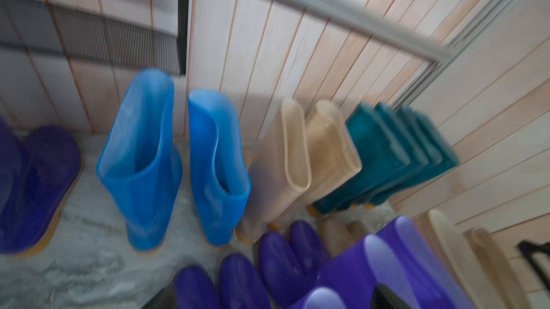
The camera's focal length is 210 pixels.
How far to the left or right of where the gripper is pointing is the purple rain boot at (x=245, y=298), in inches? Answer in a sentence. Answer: The left-right offset of the purple rain boot at (x=245, y=298) with respect to the end effector is 2.0 in to the left.
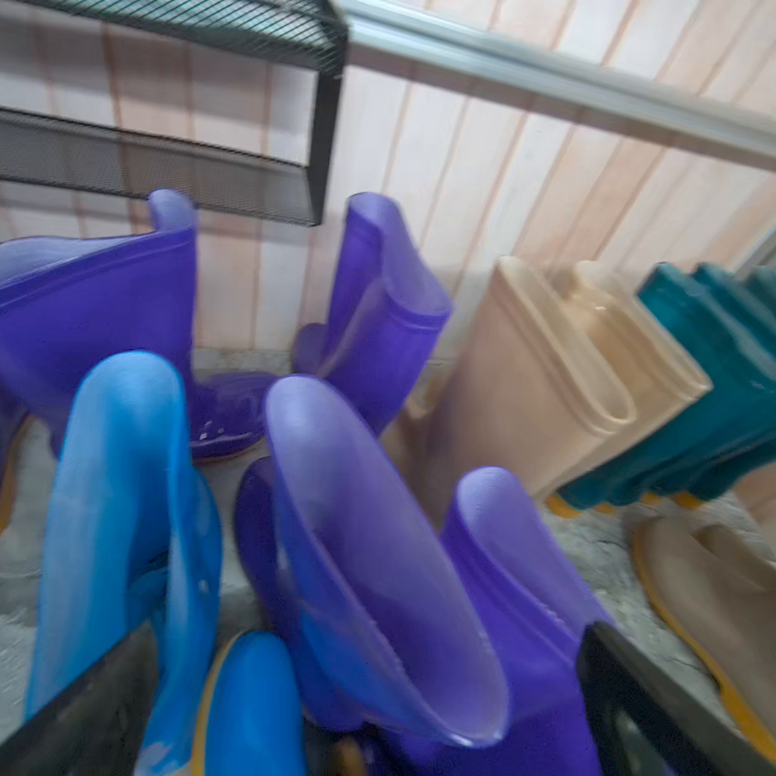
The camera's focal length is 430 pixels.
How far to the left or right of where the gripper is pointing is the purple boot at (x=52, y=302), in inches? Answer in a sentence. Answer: The left-right offset of the purple boot at (x=52, y=302) with respect to the end effector is 7.3 in to the left.
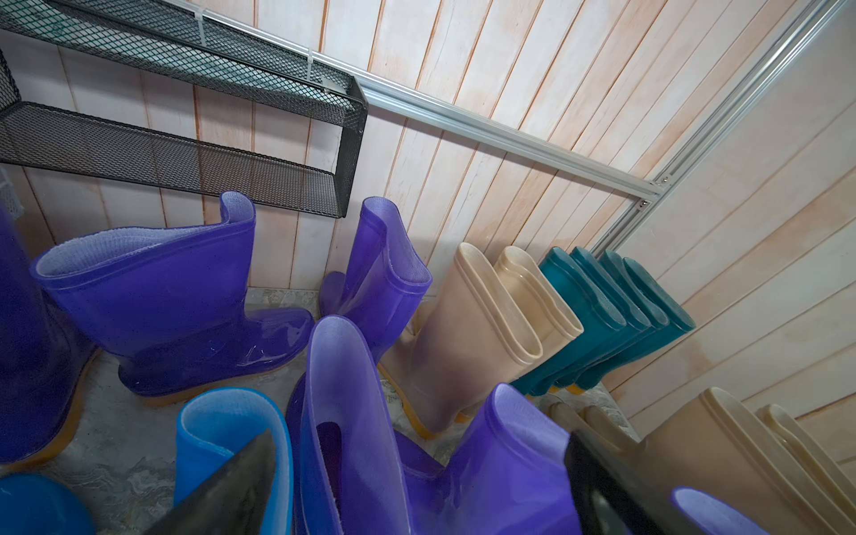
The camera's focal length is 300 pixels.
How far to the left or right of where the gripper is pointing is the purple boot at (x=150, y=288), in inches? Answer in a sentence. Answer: The left-right offset of the purple boot at (x=150, y=288) with respect to the end effector is 8.9 in to the left.
